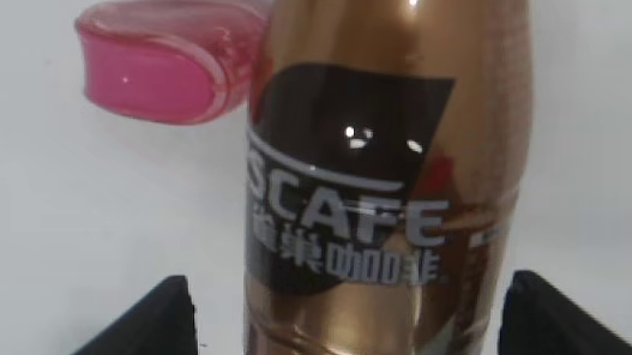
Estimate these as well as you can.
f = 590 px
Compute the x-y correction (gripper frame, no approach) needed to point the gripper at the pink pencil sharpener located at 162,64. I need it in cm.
3.5 to the left, then 4.4 up
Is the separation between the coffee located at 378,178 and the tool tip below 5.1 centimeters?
Yep.
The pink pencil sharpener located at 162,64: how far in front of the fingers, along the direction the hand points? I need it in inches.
0.6
